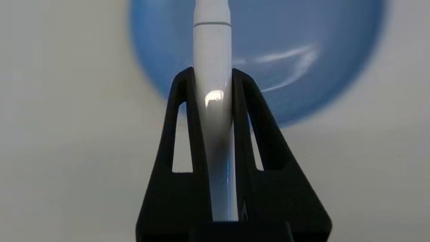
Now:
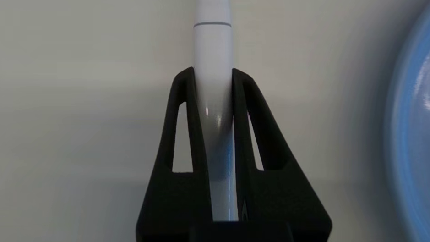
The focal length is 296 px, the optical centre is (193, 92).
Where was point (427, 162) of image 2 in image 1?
[172, 40]
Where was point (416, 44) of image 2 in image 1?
out of view
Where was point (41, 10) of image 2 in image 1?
[4, 11]
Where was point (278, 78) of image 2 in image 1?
[104, 16]
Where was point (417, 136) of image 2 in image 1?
[166, 28]
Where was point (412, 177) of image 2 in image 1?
[163, 49]
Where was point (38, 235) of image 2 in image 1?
[10, 112]
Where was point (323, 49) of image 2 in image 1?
out of view
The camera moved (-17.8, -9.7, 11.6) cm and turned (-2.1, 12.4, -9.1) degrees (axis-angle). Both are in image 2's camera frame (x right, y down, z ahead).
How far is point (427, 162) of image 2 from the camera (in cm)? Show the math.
Same point in image 1: (172, 40)
Lens distortion: small
Without the rotation = (172, 40) rotated by (2.1, -12.4, 9.1) degrees = (115, 19)
Disparity in x = 115 - 427 = -312 px
Pixels from centre = 115 - 193 = -78 px
Depth = (focal length * move right - pixels from centre * move ahead) / disparity = (296 * (-17.8) - (-78) * 11.6) / (-312) = (-5268.8 - (-904.8)) / (-312) = -4364 / (-312) = 14.0 cm
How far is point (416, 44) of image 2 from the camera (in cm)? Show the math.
Same point in image 1: out of view, so can't triangulate
Depth by eye ≈ 13.7 cm
